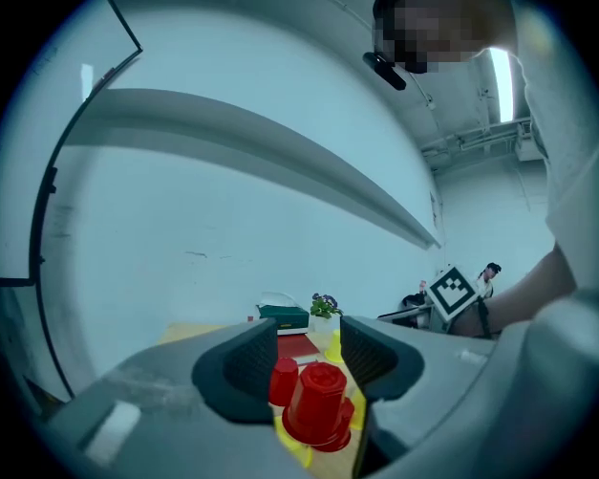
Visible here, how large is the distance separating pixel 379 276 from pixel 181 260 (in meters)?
1.150

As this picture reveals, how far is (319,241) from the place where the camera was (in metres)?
0.695

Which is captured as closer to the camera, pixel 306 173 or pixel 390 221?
pixel 306 173

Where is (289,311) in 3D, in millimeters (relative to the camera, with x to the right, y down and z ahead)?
(-30, 216, 405)

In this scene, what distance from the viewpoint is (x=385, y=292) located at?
998 millimetres

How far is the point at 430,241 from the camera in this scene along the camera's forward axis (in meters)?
1.707

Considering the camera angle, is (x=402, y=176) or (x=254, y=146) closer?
(x=254, y=146)

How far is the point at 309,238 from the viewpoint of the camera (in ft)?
2.180

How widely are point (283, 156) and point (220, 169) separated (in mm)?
288

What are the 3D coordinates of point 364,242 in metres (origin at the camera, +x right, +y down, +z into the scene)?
(0.420, 0.017, 0.881)

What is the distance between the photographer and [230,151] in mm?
506

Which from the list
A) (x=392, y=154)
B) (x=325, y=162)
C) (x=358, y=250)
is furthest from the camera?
(x=392, y=154)

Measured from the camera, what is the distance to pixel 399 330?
0.218 ft

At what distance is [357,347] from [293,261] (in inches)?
21.32

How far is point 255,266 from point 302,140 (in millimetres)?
531

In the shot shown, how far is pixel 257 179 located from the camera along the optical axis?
1.838 ft

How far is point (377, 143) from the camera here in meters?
0.813

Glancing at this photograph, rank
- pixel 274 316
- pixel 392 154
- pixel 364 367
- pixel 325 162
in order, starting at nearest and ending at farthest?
pixel 364 367 < pixel 274 316 < pixel 325 162 < pixel 392 154

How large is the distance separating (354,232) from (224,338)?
2.831 ft

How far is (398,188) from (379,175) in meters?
0.289

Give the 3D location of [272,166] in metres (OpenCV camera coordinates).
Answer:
(-0.119, -0.321, 0.596)

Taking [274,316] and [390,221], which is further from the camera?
[390,221]

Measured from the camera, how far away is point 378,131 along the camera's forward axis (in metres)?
0.865
